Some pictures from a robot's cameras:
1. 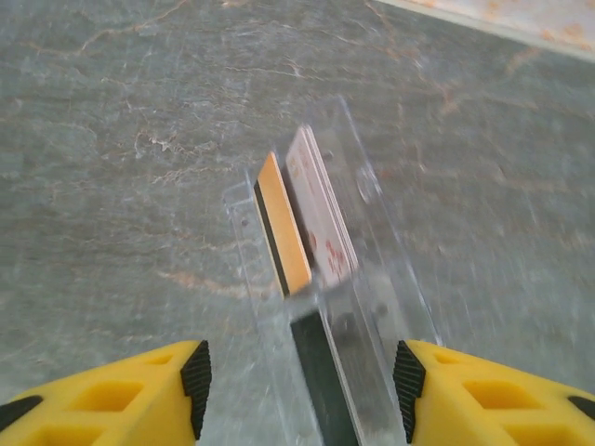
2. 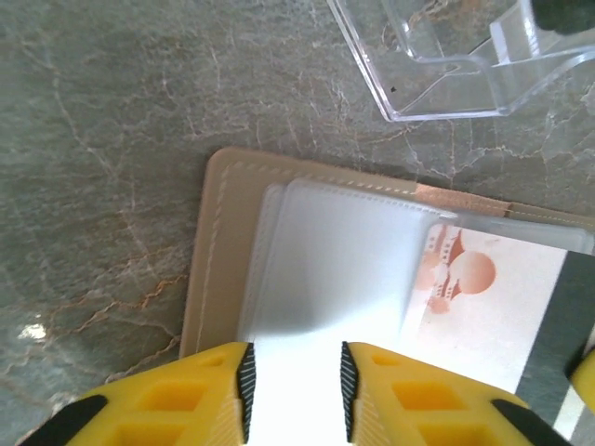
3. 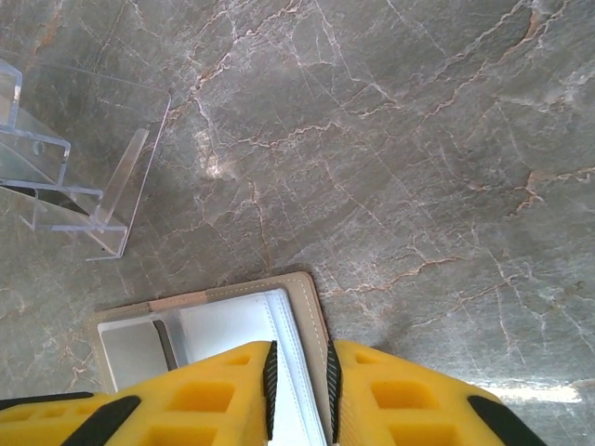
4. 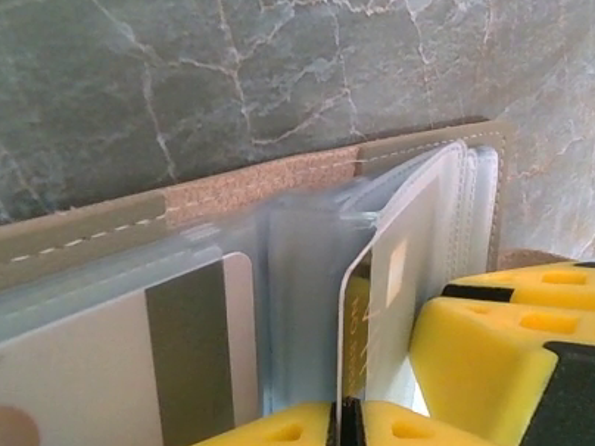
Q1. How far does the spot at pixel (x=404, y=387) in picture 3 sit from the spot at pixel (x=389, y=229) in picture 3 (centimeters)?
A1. It comes to 8.0 cm.

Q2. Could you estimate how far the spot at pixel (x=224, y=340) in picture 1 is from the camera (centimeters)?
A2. That's 27.1 cm.

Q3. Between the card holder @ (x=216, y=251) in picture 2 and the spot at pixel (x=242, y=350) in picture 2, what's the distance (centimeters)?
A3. roughly 2.4 cm

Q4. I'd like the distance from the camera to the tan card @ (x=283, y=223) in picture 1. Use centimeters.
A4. The tan card @ (x=283, y=223) in picture 1 sits about 22.6 cm away.

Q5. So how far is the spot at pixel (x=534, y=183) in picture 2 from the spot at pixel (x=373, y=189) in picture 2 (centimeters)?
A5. Somewhere around 7.1 cm.

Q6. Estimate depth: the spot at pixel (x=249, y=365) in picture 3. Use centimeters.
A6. About 7.6 cm from the camera.

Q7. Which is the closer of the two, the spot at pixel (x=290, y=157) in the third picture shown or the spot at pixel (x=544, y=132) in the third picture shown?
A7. That's the spot at pixel (x=544, y=132) in the third picture shown.

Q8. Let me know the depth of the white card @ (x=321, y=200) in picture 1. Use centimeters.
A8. The camera is 19.7 cm from the white card @ (x=321, y=200) in picture 1.

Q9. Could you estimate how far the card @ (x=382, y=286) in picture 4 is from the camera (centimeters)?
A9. Maybe 9.8 cm.

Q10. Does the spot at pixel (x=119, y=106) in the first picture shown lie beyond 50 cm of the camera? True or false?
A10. False.

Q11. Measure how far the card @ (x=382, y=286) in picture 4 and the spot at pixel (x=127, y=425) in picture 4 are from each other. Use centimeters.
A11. Best guess: 4.5 cm.

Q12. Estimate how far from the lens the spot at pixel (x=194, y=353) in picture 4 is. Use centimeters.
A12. 8.3 cm or so.

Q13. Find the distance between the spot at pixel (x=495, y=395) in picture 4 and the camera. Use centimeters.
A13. The spot at pixel (x=495, y=395) in picture 4 sits about 9.8 cm away.

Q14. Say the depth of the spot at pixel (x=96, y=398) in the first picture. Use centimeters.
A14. About 7.0 cm.

